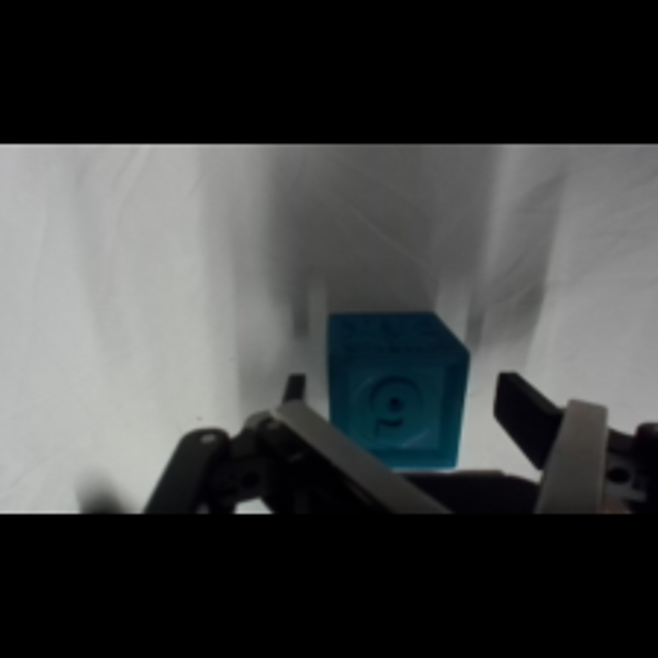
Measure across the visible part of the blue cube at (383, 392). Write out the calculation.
Physical size ≈ 5.5 cm
Opposite edges: (330, 392), (465, 392)
Apparent size = 465 − 330 = 135 px
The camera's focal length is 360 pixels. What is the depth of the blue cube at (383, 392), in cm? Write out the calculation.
Depth = focal length × physical size / apparent size = 360 × 5.5 / 135 = 14.7 cm
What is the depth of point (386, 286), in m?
0.178
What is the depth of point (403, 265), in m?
0.175
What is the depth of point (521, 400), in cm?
12.8
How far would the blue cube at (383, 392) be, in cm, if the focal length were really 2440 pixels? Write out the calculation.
Depth = focal length × physical size / apparent size = 2440 × 5.5 / 135 = 99.4 cm
